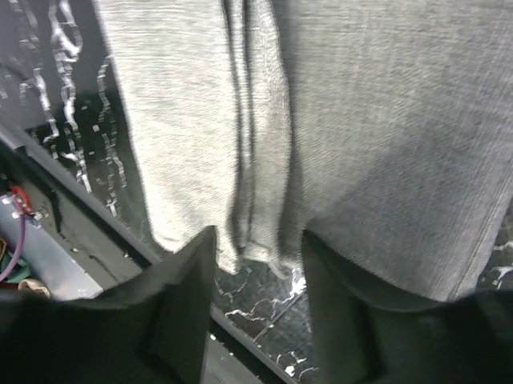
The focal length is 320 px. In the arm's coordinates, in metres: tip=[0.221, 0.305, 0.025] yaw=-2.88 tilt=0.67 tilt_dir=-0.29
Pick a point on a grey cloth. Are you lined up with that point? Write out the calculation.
Grey cloth: at (369, 115)
Spot straight below the gripper: (268, 224)
Offset right in the image ≈ 0.039 m
Offset up in the image ≈ 0.062 m
Image right, in the arm's axes = (cos(yaw), sin(yaw)) = (cos(-2.88), sin(-2.88)) = (-0.966, -0.259)
Image up, in the arm's axes = (-sin(yaw), cos(yaw)) = (0.259, -0.966)
Move = offset right × image right + offset up × image up = 0.039 × (-0.966, -0.259) + 0.062 × (0.259, -0.966) = (-0.022, -0.070) m
Target = tip + move = (0.221, 0.305) + (-0.022, -0.070) = (0.199, 0.235) m
Length of the move = √((-0.022)² + (-0.070)²) = 0.073 m
Lined up (within 0.02 m)? 0.073 ≥ 0.02, so no
